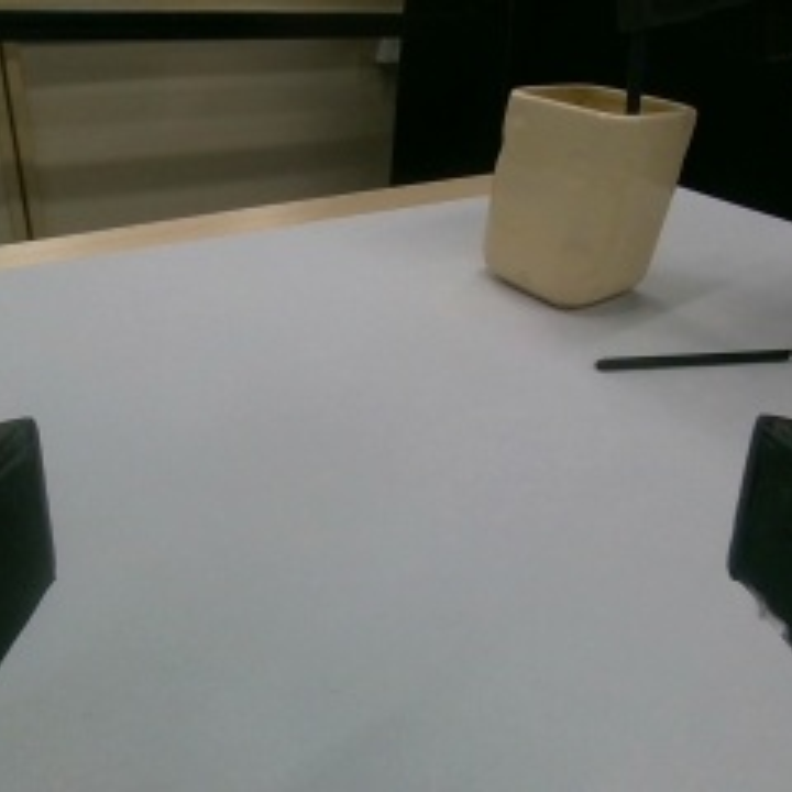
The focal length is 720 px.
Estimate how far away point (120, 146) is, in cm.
150.9
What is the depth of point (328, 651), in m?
0.207
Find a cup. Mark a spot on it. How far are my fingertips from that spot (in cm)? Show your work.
Where the fingertips would meet: pixel (383, 438), depth: about 11.2 cm
Cup: pixel (592, 156), depth: about 36.9 cm
Forward = object depth - fingertip depth = 36.9 - 11.2 = 25.7 cm
Right of the fingertips: about 13.3 cm
Down from the fingertips: about -13.1 cm
Distance = sqrt(forward^2 + right^2 + down^2) = sqrt(25.7^2 + 13.3^2 + (-13.1)^2) = 31.8 cm
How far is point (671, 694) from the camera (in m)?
0.201
